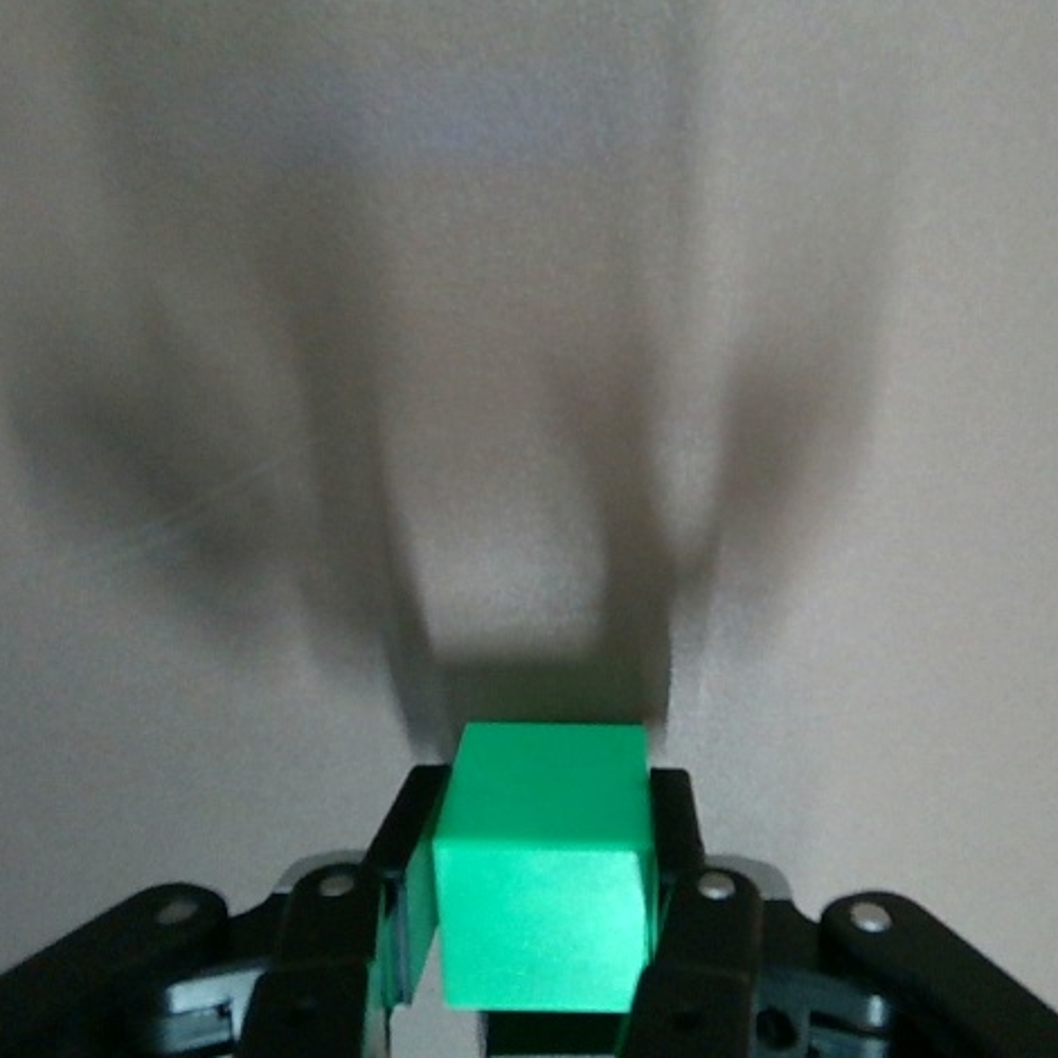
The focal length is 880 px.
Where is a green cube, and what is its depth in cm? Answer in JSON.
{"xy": [545, 867], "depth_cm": 12.9}
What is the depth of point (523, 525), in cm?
15.4
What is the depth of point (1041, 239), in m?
0.136
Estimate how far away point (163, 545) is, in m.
0.153
